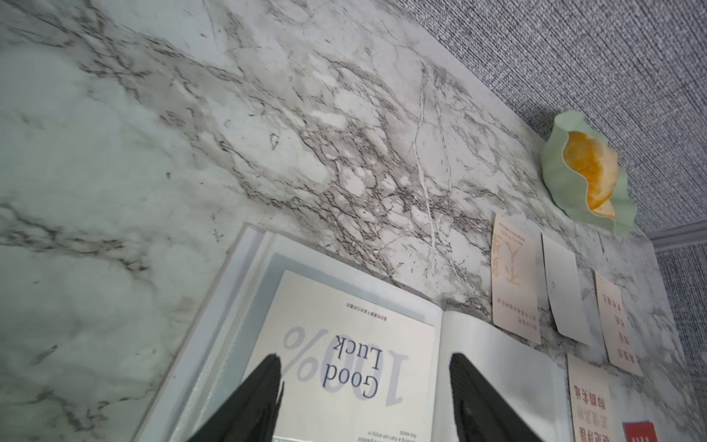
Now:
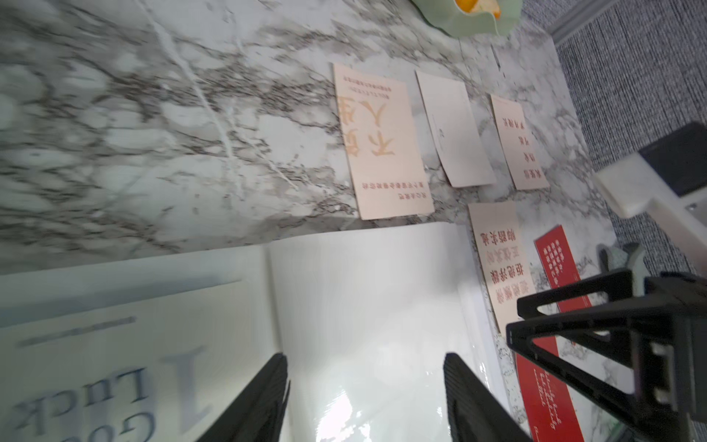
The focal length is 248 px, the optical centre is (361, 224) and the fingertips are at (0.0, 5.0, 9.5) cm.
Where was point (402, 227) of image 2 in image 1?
[518, 342]
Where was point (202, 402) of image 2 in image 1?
[398, 392]
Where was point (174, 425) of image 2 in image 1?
[384, 397]
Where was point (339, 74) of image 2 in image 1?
[497, 219]
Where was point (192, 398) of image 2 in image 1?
[395, 385]
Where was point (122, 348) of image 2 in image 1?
[377, 333]
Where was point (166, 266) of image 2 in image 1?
[399, 295]
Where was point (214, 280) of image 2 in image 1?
[420, 318]
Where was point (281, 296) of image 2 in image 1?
[447, 350]
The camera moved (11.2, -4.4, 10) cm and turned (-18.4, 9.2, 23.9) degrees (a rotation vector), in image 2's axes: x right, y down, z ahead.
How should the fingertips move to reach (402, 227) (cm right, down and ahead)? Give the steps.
Same point in image 1: (518, 342)
Lens distortion: small
Without the rotation = (518, 342) rotated by (18.4, -9.2, -23.9) degrees = (475, 197)
Parallax in x = 475 - 402 = 73 px
Pixels from centre = 475 - 361 = 114 px
Depth = (focal length × move right - pixels from centre × move ahead) / parallax = (248 × 11.2 - 114 × 10) / 73 = (2777.6 - 1140) / 73 = 1637.6 / 73 = 22.4 cm
Right of the camera = (x - centre x) × depth / focal length = (402 - 361) × 22.4 / 248 = 3.7 cm
Down from the camera = (y - centre y) × depth / focal length = (227 - 224) × 22.4 / 248 = 0.3 cm
Offset = (right, down, depth) - fingertips = (3.7, 0.3, 22.4) - (0.0, 5.0, 9.5) = (3.7, -4.7, 12.9) cm
Between the fingers? no
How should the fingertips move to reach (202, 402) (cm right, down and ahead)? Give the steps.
Same point in image 1: (398, 392)
Lens distortion: small
Without the rotation = (398, 392) rotated by (18.4, -9.2, -23.9) degrees = (396, 277)
Parallax in x = 396 - 202 = 194 px
Pixels from centre = 396 - 361 = 35 px
Depth = (focal length × move right - pixels from centre × move ahead) / parallax = (248 × 11.2 - 35 × 10) / 194 = (2777.6 - 350) / 194 = 2427.6 / 194 = 12.5 cm
Right of the camera ≈ -8.1 cm
Down from the camera ≈ 8.4 cm
Offset = (right, down, depth) - fingertips = (-8.1, 8.4, 12.5) - (0.0, 5.0, 9.5) = (-8.1, 3.4, 3.0) cm
Between the fingers? no
